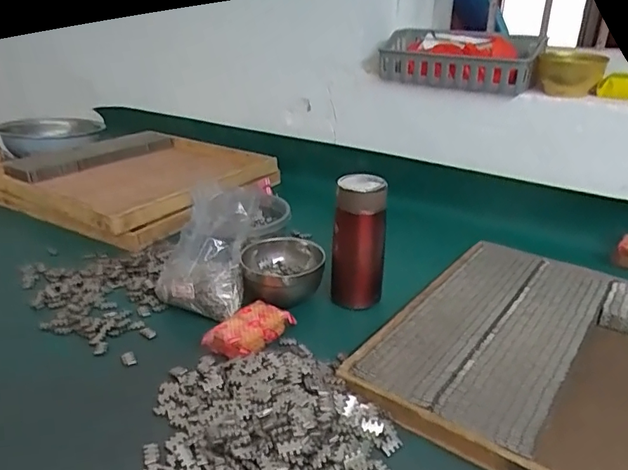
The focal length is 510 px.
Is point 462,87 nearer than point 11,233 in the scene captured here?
Yes

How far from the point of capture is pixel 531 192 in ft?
2.789

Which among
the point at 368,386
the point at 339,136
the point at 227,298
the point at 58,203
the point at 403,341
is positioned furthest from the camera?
the point at 339,136

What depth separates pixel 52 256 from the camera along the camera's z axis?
0.820m

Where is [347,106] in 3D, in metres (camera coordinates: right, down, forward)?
(0.065, -0.247, 0.978)

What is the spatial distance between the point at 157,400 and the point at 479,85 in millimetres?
665

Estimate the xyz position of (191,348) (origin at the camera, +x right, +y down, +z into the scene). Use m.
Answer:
(-0.134, 0.124, 0.560)

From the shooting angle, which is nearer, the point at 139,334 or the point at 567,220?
the point at 139,334

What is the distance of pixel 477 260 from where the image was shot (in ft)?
2.366

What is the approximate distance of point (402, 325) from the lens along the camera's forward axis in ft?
1.874

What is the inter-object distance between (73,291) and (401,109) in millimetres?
616

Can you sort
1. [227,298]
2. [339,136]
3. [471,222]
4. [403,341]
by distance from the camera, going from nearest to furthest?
[403,341]
[227,298]
[471,222]
[339,136]

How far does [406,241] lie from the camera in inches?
37.98

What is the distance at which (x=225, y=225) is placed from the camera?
0.643 meters

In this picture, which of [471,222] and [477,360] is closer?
[477,360]

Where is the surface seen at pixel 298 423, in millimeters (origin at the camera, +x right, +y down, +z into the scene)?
(-13, 161, 436)

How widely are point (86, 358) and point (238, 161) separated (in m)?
0.571

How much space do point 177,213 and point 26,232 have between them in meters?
0.301

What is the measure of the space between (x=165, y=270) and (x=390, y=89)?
0.514 metres

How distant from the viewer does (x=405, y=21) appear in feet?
3.341

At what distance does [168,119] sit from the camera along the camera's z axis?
4.577 ft

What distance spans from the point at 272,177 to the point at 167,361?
0.582m

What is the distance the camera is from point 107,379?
527 millimetres
